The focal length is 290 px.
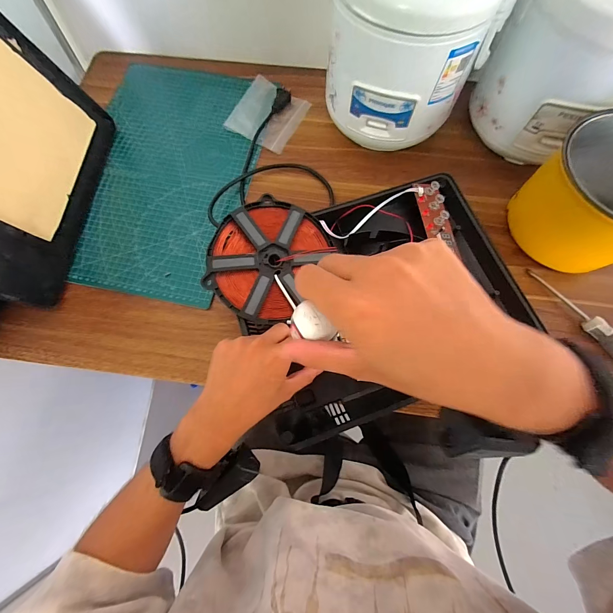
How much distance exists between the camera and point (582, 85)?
37.2cm

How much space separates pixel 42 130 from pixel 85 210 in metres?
0.111

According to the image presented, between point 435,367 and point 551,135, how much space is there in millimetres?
479

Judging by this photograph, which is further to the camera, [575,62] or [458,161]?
[458,161]

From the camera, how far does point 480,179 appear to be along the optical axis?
481mm

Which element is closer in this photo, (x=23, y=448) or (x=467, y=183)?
(x=467, y=183)

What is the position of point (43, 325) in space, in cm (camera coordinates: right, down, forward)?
(-36.4, 2.6, 40.5)

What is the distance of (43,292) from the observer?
403 mm

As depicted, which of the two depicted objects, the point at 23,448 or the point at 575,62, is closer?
the point at 575,62

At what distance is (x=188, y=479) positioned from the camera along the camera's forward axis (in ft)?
0.852

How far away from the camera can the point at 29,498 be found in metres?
0.586

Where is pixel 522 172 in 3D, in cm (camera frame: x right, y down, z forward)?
(33.3, -20.8, 45.2)

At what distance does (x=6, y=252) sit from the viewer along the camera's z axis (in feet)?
1.208

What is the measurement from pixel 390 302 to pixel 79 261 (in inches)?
19.13

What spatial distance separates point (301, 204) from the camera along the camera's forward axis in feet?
1.553

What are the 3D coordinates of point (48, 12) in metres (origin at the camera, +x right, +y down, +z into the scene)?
(-0.443, -0.506, 0.503)

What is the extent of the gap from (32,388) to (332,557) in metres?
0.674

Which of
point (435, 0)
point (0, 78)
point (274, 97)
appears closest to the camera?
point (435, 0)

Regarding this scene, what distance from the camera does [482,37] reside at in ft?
1.157

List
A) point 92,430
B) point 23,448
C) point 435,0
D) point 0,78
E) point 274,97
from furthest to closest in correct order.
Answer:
point 92,430 > point 23,448 > point 274,97 > point 0,78 > point 435,0

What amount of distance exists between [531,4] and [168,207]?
54.7 cm

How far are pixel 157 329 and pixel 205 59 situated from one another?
0.612 m

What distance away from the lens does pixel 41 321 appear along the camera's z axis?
40.5 cm
